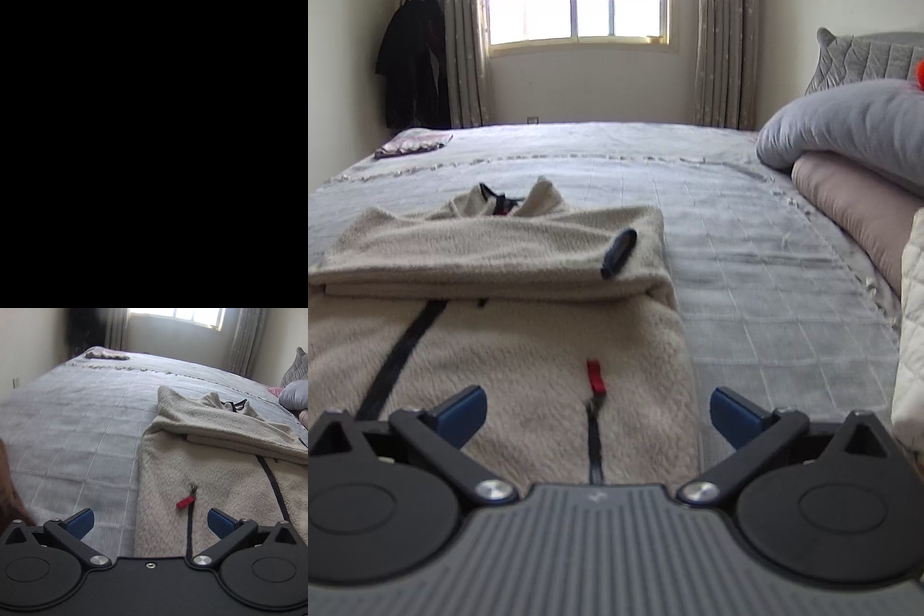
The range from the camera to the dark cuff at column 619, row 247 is 37.8 centimeters.
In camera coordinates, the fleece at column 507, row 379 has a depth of 28.4 centimeters.
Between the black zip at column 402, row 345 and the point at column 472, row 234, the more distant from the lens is the point at column 472, row 234.
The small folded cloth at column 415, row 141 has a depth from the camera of 115.8 centimeters.
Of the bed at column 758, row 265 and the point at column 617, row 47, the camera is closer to the bed at column 758, row 265.
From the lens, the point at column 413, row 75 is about 167.6 centimeters away.
